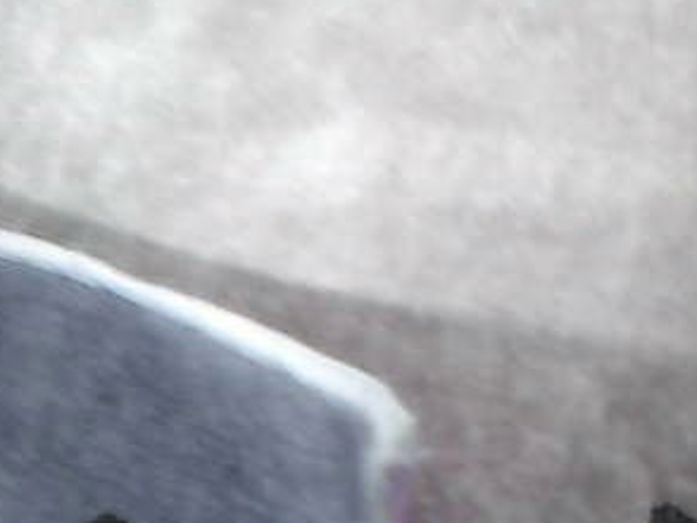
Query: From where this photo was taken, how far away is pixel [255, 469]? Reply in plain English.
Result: Measured from the camera, pixel [255, 469] is 17.4 cm away.
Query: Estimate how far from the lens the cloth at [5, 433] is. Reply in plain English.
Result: The picture puts the cloth at [5, 433] at a depth of 21.6 cm.
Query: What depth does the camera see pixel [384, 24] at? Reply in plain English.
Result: Seen from the camera, pixel [384, 24] lies at a depth of 18.2 cm.
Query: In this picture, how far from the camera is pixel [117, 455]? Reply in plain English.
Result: Pixel [117, 455] lies at roughly 19.5 cm from the camera.
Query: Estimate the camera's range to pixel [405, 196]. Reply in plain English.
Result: From the lens, pixel [405, 196] is about 17.0 cm away.
